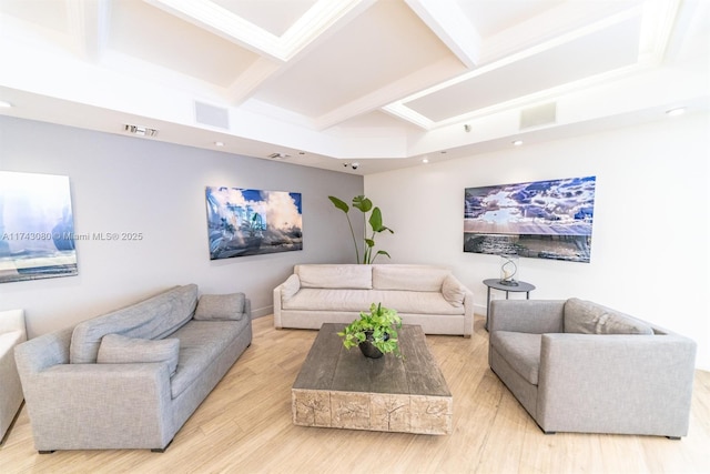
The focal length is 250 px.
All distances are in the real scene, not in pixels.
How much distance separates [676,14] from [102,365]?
4.41 meters

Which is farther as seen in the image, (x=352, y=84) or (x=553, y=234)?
(x=553, y=234)

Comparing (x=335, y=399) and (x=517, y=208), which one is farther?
(x=517, y=208)

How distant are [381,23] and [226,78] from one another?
1.59 metres

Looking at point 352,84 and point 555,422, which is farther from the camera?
point 352,84

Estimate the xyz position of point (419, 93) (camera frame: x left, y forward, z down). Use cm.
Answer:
(-70, 268, -154)

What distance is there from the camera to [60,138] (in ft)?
7.70

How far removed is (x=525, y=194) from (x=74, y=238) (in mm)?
5171

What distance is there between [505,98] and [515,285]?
2224 millimetres

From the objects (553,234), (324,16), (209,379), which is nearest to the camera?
(324,16)

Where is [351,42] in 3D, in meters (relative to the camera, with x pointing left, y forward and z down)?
(0.03, 1.90, -1.49)

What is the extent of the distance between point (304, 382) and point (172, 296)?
69.5 inches

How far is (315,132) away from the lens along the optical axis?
11.4ft

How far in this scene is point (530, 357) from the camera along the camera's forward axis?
6.26 ft

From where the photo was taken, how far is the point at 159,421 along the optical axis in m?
1.58

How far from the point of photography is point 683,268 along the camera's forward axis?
2.47 metres

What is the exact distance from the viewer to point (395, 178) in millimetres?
4781

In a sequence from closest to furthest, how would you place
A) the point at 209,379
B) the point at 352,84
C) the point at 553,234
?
the point at 209,379 → the point at 352,84 → the point at 553,234

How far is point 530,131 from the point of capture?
2816mm

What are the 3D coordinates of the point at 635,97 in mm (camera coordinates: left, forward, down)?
(-2566, 2275, -1280)

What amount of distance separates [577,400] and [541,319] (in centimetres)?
85

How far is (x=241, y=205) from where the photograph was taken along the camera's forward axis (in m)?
3.59

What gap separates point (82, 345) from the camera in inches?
65.4
